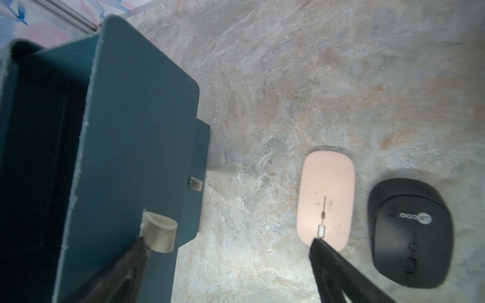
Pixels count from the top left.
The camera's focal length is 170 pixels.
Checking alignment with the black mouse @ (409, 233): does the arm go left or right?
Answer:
right
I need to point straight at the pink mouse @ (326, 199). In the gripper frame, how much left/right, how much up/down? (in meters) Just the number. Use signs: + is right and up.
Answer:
[0.109, -0.047]
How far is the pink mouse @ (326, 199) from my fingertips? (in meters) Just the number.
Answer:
0.151
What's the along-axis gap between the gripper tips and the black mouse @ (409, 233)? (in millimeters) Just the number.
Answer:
51
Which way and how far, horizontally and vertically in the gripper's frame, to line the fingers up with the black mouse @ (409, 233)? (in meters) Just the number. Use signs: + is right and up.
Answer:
[0.169, -0.050]
